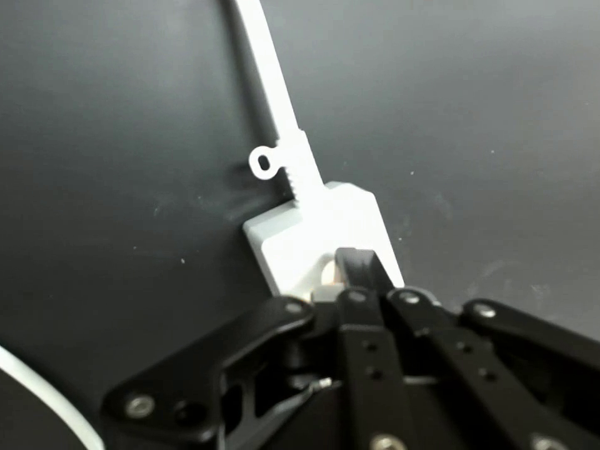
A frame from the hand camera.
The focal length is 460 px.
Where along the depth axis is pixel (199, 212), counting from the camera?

It's 8 in away.

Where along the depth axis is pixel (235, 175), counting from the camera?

It's 8 in away.

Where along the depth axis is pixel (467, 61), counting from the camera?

It's 9 in away.

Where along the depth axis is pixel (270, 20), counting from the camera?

It's 8 in away.

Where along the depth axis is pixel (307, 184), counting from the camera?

It's 8 in away.

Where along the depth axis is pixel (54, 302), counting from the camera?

It's 8 in away.

